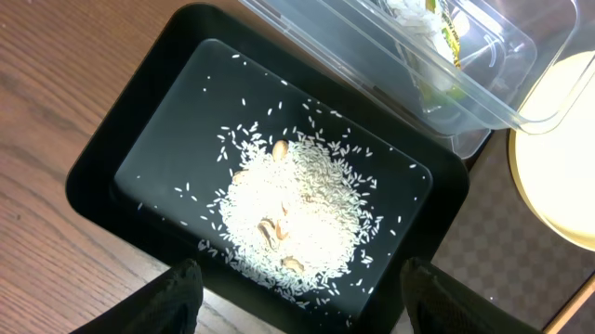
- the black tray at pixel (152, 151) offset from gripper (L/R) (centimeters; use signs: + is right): -13
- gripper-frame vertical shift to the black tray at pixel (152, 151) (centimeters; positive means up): -3
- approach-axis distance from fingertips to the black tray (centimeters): 17
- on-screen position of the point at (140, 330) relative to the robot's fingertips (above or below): below
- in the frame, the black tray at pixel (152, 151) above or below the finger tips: above
